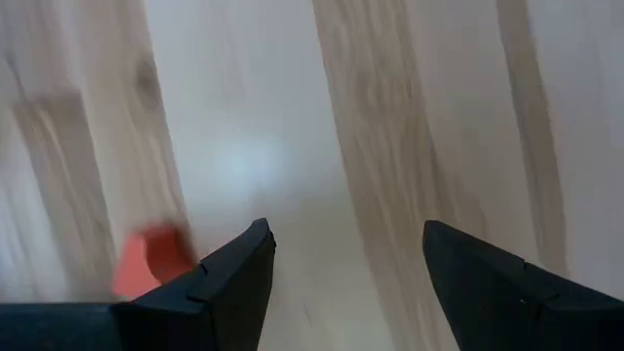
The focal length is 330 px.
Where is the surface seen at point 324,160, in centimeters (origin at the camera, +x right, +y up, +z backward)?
(0.7, 0.8, -17.3)

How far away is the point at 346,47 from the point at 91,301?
0.196 m

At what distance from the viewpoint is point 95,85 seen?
0.589ft

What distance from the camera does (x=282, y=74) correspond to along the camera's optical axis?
173 millimetres

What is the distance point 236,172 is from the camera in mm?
176

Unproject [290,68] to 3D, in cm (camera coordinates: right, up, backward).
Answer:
(-1.1, 5.6, -17.2)

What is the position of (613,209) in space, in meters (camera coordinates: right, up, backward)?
(0.153, -0.017, -0.163)

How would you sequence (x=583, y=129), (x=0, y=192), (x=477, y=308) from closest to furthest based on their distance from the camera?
(x=477, y=308)
(x=583, y=129)
(x=0, y=192)

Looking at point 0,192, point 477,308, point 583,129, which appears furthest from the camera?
point 0,192

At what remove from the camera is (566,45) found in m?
0.163

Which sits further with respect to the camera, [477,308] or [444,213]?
[444,213]

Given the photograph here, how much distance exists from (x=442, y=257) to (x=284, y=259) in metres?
0.101

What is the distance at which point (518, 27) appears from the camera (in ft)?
0.538

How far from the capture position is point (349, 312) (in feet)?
0.571

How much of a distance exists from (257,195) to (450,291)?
0.368 ft

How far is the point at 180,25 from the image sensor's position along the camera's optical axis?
0.175 meters

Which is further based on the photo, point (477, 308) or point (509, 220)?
point (509, 220)

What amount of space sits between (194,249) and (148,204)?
0.035 m

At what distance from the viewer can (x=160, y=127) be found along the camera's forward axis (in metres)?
0.178

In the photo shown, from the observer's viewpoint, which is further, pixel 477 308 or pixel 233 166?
pixel 233 166

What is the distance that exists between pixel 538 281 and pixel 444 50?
0.135 meters

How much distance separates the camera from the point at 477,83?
16.6 cm
